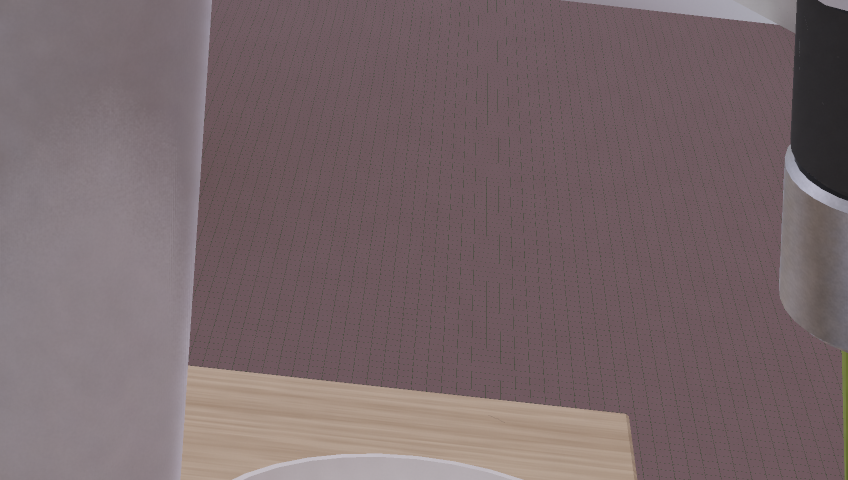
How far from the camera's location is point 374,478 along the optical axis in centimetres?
92.5

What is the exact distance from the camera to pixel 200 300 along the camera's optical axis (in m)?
3.443

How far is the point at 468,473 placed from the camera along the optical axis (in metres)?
0.925

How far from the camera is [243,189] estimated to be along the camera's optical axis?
3.925 meters

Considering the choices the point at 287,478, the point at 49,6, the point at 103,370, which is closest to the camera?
the point at 49,6

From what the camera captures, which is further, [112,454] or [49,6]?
[112,454]

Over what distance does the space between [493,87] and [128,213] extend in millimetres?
4225

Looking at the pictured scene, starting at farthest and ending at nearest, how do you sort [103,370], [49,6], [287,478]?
[287,478]
[103,370]
[49,6]

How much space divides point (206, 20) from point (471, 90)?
417.1 centimetres

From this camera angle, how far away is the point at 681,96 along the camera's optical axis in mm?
4748

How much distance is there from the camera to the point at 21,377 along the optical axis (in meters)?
0.452

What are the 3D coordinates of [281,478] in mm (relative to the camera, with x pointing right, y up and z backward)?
(-57, -96, -908)

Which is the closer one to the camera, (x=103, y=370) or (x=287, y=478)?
(x=103, y=370)

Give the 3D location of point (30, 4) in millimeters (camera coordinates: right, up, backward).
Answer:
(-74, 44, -424)

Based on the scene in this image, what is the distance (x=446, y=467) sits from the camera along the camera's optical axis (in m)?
0.927

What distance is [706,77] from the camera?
4.905 m

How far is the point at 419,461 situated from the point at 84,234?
494 millimetres

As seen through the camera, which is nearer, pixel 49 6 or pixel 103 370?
pixel 49 6

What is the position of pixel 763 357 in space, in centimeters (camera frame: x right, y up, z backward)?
(52.0, -18.0, -347.3)

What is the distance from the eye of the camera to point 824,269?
63.2 cm

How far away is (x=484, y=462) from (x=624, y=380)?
2309 millimetres

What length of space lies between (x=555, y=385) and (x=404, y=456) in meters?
2.373
